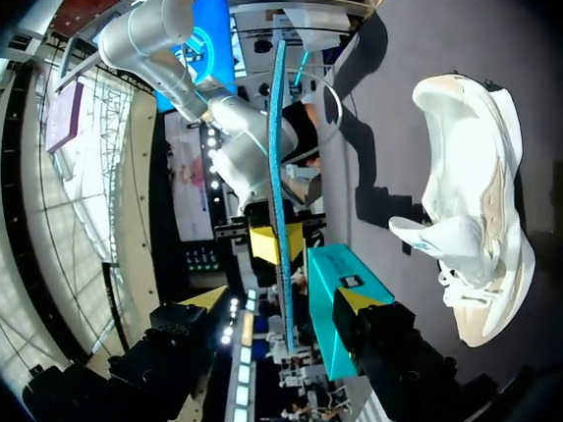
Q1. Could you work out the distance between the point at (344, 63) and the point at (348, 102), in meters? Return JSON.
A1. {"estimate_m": 0.129}

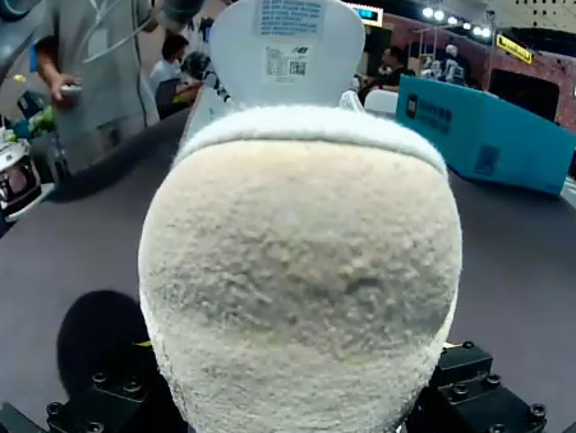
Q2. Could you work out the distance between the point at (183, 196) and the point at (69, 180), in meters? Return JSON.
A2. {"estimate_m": 0.444}

